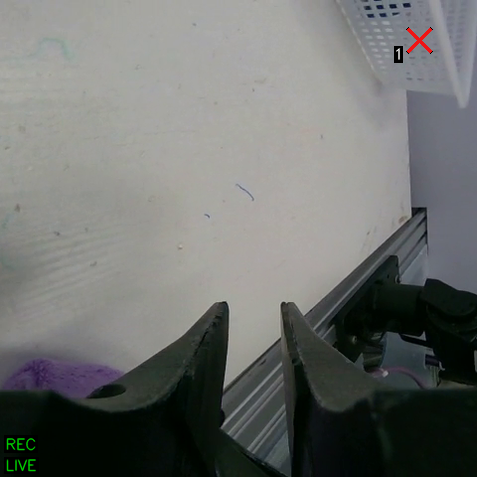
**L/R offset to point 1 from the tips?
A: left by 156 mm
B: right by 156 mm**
B

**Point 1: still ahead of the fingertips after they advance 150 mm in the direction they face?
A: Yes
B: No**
A

